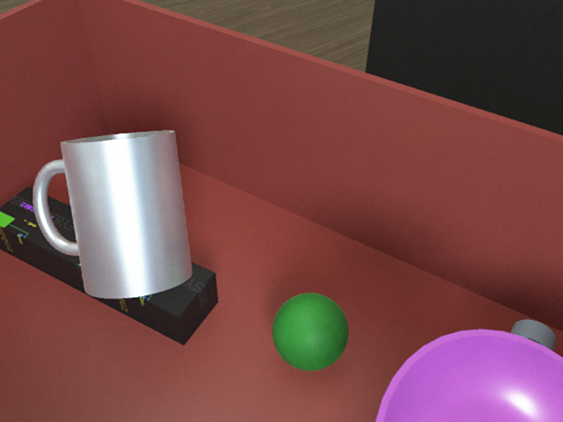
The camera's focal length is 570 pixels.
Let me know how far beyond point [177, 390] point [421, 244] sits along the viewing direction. 6.9cm
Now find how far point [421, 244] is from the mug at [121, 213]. 25.4cm
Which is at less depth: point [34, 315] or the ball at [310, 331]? the ball at [310, 331]
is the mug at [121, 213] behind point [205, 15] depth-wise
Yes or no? no
